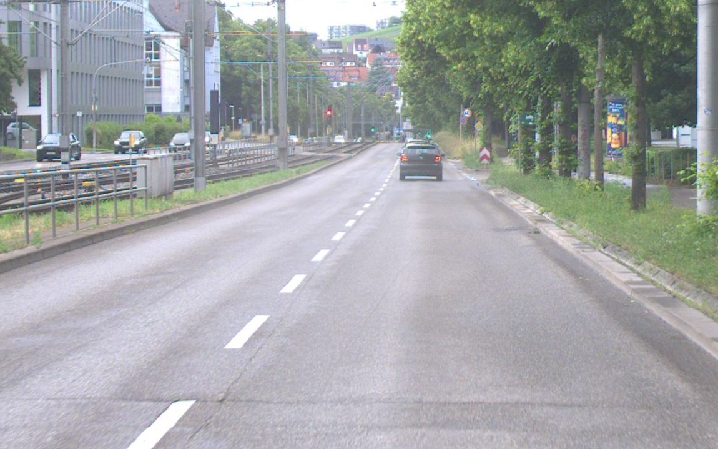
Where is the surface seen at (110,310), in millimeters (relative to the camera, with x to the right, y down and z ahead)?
(-2133, 735, 18553)

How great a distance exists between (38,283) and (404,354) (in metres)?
7.75

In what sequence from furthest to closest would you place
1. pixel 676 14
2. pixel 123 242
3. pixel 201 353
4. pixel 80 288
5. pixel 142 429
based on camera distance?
1. pixel 676 14
2. pixel 123 242
3. pixel 80 288
4. pixel 201 353
5. pixel 142 429

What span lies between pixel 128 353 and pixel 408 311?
4214mm

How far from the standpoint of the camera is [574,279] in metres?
23.5

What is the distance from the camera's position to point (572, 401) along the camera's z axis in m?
12.5

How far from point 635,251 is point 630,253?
13.0 inches

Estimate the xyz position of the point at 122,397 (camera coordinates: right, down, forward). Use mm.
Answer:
(-1356, 984, 12392)

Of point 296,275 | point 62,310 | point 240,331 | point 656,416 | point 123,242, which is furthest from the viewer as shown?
point 123,242

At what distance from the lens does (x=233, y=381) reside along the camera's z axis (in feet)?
43.6

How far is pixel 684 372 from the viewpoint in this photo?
13.9m

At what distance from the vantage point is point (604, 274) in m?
24.2

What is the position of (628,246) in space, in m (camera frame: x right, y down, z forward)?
(3.45, 0.29, 27.27)

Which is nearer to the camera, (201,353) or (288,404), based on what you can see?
(288,404)

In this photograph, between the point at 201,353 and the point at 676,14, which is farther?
the point at 676,14

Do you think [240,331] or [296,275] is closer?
[240,331]

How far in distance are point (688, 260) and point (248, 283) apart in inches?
185

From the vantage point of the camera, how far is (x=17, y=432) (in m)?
11.0

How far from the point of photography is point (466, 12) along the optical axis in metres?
64.8

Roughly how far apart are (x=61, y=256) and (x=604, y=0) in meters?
15.0

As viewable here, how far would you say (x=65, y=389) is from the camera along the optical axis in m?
12.9

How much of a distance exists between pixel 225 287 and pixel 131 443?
10.8 metres

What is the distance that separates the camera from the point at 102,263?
1014 inches
